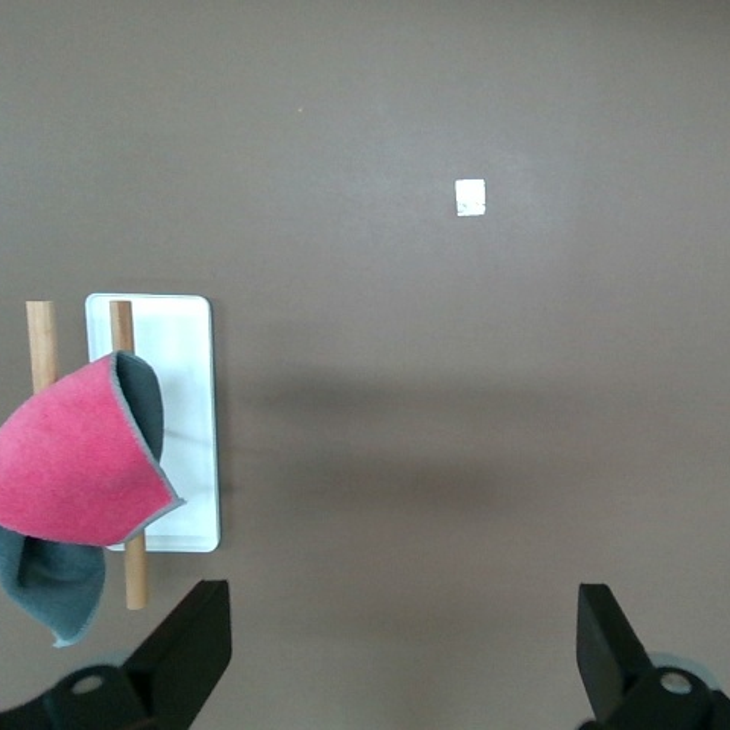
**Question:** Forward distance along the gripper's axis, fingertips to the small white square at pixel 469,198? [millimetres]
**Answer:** about 366 mm

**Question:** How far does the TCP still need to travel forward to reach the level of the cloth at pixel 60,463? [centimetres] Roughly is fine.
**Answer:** about 20 cm

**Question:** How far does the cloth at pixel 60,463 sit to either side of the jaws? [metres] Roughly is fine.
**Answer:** left: 0.23 m

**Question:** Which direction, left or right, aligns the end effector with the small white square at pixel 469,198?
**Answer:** right

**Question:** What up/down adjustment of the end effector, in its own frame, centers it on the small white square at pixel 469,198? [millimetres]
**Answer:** up: 182 mm

